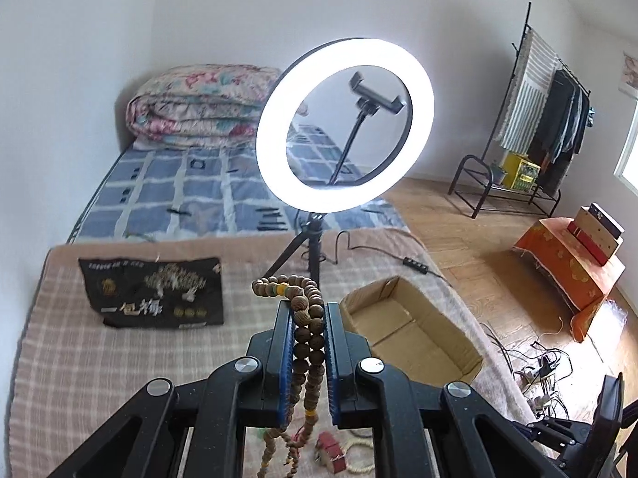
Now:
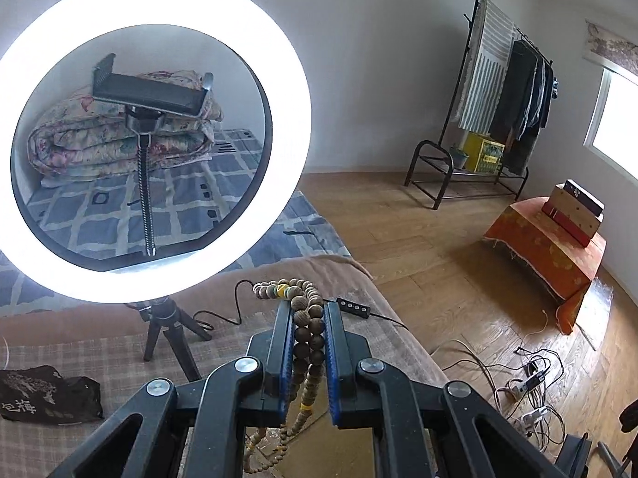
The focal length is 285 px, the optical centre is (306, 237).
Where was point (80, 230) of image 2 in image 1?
[184, 186]
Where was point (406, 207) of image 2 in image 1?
[449, 213]
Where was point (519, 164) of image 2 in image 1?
[552, 186]
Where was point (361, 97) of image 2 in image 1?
hidden
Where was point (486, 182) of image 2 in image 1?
[521, 201]
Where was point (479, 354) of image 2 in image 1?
[501, 340]
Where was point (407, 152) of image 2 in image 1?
[453, 164]
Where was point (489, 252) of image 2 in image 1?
[517, 260]
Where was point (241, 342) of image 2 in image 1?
[339, 275]
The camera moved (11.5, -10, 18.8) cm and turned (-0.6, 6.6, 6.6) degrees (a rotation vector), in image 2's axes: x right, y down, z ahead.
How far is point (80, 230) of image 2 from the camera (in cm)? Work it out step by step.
In image 1: (184, 186)
Lens distortion: too large to triangulate
Depth by eye ≈ 58.3 cm
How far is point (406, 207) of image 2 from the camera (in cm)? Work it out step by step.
In image 1: (449, 213)
Lens distortion: too large to triangulate
Depth by eye ≈ 165.2 cm
